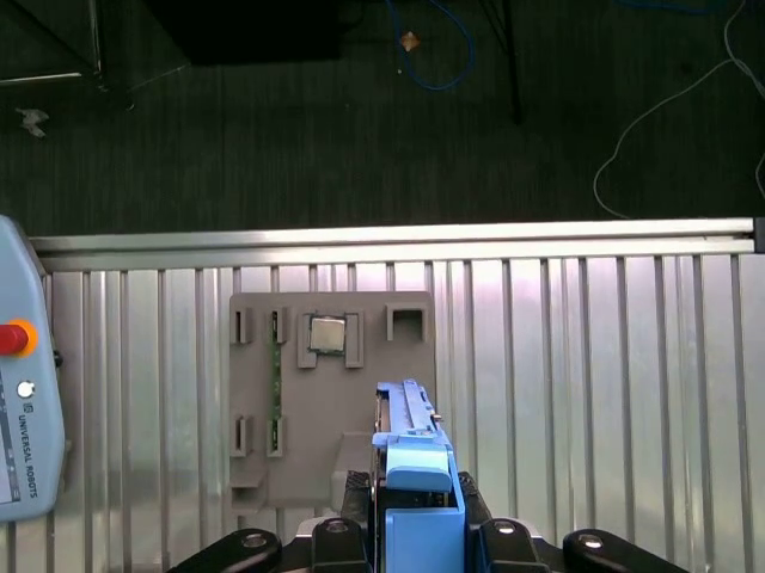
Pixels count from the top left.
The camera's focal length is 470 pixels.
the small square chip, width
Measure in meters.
The width of the small square chip is 0.034 m.
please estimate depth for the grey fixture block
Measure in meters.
Seen from the camera, the grey fixture block lies at a depth of 0.473 m.
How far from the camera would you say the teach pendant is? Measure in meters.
In camera coordinates, the teach pendant has a depth of 0.445 m.
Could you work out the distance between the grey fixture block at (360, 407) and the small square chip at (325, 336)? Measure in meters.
From the grey fixture block to the small square chip it is 0.080 m.
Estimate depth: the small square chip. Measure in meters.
The estimated depth of the small square chip from the camera is 0.464 m.
